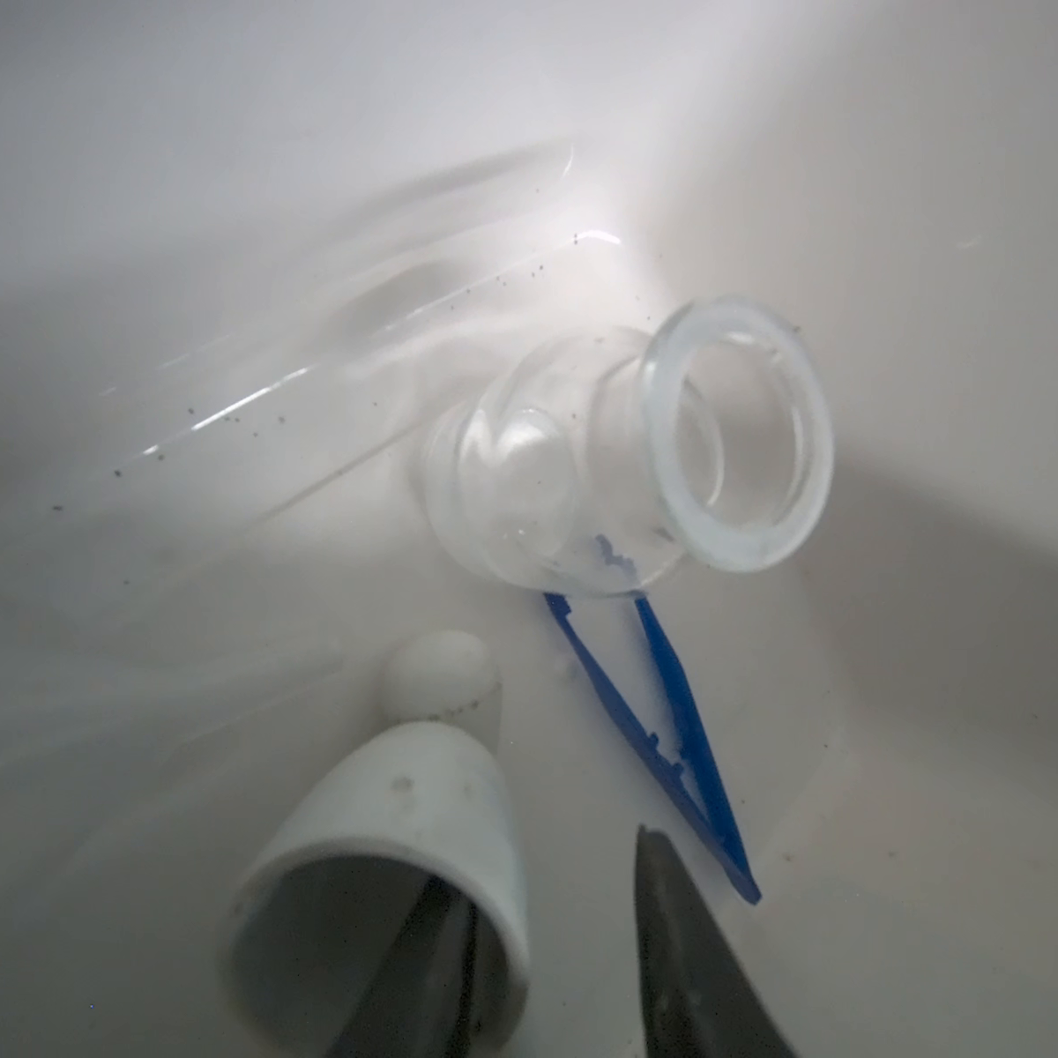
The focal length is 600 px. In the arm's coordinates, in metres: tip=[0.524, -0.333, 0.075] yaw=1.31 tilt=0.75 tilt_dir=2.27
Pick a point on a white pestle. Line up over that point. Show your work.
White pestle: pixel (440, 677)
Where the gripper would land: (448, 790)
Error right in the image ≈ -0.006 m
Error up in the image ≈ 0.025 m
Image right, in the arm's axes = (cos(yaw), sin(yaw)) = (cos(1.31), sin(1.31)) = (0.258, 0.966)
Image up, in the arm's axes = (-sin(yaw), cos(yaw)) = (-0.966, 0.258)
Move = error right × image right + error up × image up = -0.006 × (0.258, 0.966) + 0.025 × (-0.966, 0.258) = (-0.026, 0.001) m
Goal = tip + move = (0.524, -0.333) + (-0.026, 0.001) = (0.498, -0.332) m
Length of the move = √((-0.026)² + 0.001²) = 0.026 m
Lined up before moving (within 0.02 m)? 0.026 ≥ 0.02, so no
